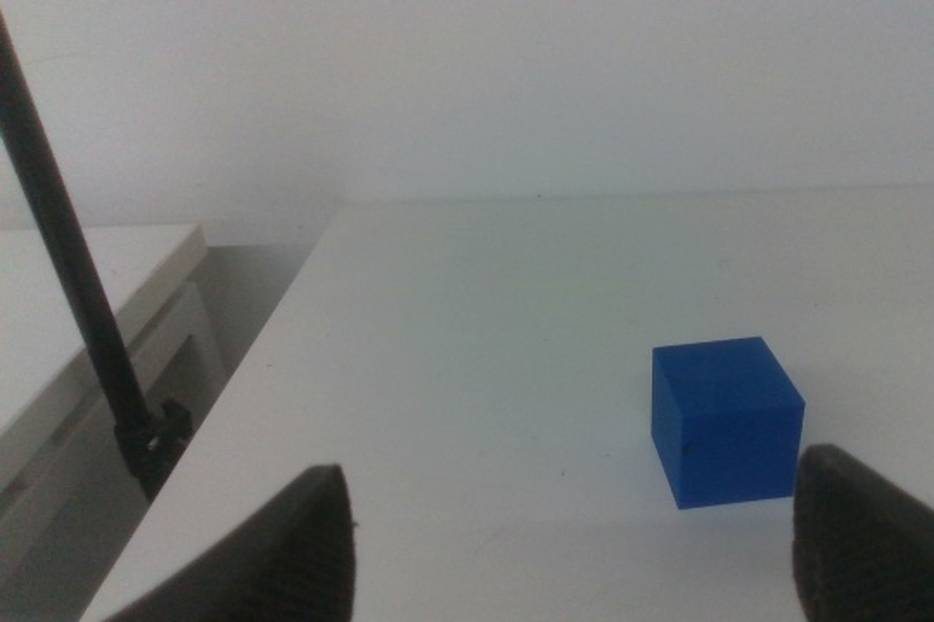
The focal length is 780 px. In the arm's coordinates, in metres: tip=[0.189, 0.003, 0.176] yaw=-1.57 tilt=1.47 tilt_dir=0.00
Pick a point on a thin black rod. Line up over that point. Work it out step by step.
Thin black rod: pixel (25, 135)
Spot straight below the gripper: below the image
Offset right in the image: about -0.267 m
Offset up in the image: about 0.303 m
Image right, in the arm's axes = (cos(yaw), sin(yaw)) = (cos(-1.57), sin(-1.57)) = (0.001, -1.000)
Image up, in the arm's axes = (-sin(yaw), cos(yaw)) = (1.000, 0.001)
Move = offset right * image right + offset up * image up = -0.267 * (0.001, -1.000) + 0.303 * (1.000, 0.001) = (0.303, 0.267) m
Target = tip + move = (0.189, 0.003) + (0.303, 0.267) = (0.492, 0.270) m
Length of the move = sqrt(0.303^2 + 0.267^2) = 0.404 m
Already lined up (within 0.02 m)? 0.404 >= 0.02, so no
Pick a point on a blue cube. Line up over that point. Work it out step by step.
Blue cube: pixel (729, 403)
Spot straight below the gripper: below the image
Offset right in the image: about 0.063 m
Offset up in the image: about 0.164 m
Image right, in the arm's axes = (cos(yaw), sin(yaw)) = (cos(-1.57), sin(-1.57)) = (0.001, -1.000)
Image up, in the arm's axes = (-sin(yaw), cos(yaw)) = (1.000, 0.001)
Move = offset right * image right + offset up * image up = 0.063 * (0.001, -1.000) + 0.164 * (1.000, 0.001) = (0.164, -0.063) m
Target = tip + move = (0.189, 0.003) + (0.164, -0.063) = (0.353, -0.060) m
Length of the move = sqrt(0.164^2 + (-0.063)^2) = 0.176 m
Already lined up (within 0.02 m)? 0.176 >= 0.02, so no
